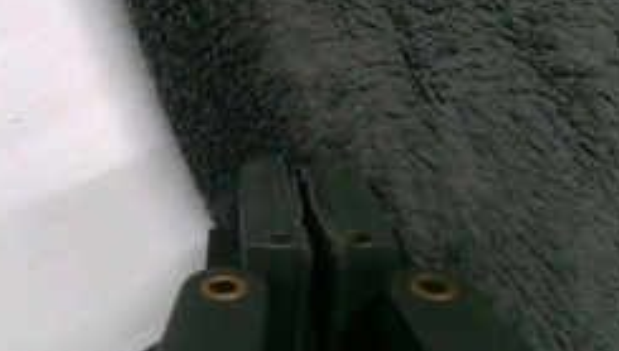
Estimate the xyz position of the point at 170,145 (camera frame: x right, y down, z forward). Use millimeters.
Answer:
(-28, -6, 109)

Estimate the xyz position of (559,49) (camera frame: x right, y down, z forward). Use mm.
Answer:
(66, -34, 154)

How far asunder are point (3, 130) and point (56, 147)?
1.2 centimetres

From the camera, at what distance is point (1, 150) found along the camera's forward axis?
108 mm

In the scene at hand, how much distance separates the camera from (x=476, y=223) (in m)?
0.125

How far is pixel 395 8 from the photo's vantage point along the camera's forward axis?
0.137 m

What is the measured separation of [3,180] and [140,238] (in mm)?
31

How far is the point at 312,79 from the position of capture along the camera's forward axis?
0.118m

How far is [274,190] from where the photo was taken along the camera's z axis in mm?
92

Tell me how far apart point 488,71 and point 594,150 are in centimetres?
3.3

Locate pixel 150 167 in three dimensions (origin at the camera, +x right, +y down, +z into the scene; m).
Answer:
(-0.035, -0.002, 0.116)

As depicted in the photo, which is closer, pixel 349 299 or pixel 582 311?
pixel 349 299

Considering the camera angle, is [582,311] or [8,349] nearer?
[8,349]

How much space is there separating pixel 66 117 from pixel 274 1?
0.052 meters

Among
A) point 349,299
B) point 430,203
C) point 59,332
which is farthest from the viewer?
point 430,203

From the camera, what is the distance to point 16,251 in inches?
4.05

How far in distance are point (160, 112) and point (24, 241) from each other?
38 millimetres

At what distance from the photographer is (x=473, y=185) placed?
5.02 inches

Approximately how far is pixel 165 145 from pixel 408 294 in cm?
6.0

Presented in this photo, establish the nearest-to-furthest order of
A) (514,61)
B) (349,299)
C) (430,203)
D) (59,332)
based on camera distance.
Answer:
(349,299) < (59,332) < (430,203) < (514,61)

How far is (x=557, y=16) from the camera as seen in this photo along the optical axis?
0.159 m

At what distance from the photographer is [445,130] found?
130 millimetres

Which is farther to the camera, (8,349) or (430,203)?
(430,203)
